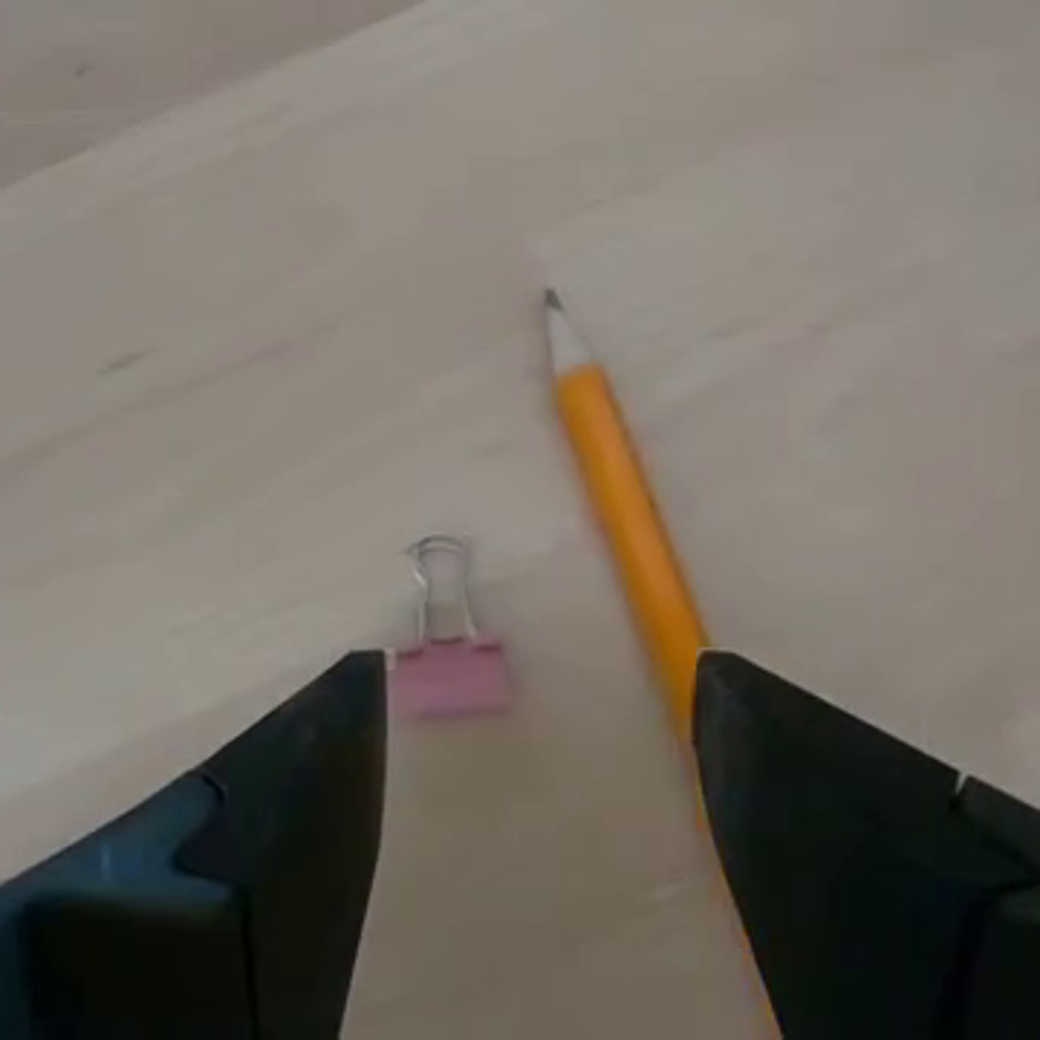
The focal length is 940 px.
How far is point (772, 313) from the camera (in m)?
0.141
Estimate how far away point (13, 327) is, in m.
0.146
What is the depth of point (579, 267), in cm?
14.4
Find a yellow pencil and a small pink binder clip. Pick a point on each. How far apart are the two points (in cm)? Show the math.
Yellow pencil: at (622, 495), depth ≈ 13.1 cm
Small pink binder clip: at (449, 668), depth ≈ 13.2 cm
Difference in the image plane ≈ 3.4 cm
Depth difference = 13.2 - 13.1 = 0.1 cm
Total distance = √(difference in the image plane² + depth difference²) = √(3.4² + 0.1²) = 3.4 cm
